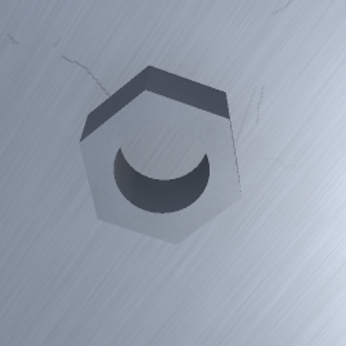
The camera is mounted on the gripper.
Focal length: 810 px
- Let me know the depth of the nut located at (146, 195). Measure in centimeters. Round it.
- about 22 centimeters
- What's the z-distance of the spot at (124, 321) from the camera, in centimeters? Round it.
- about 25 centimeters
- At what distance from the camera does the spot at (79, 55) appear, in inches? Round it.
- about 8 inches
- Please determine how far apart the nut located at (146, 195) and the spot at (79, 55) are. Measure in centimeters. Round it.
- about 4 centimeters
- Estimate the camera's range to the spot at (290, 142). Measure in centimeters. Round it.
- about 23 centimeters
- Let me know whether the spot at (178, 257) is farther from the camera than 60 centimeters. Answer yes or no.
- no
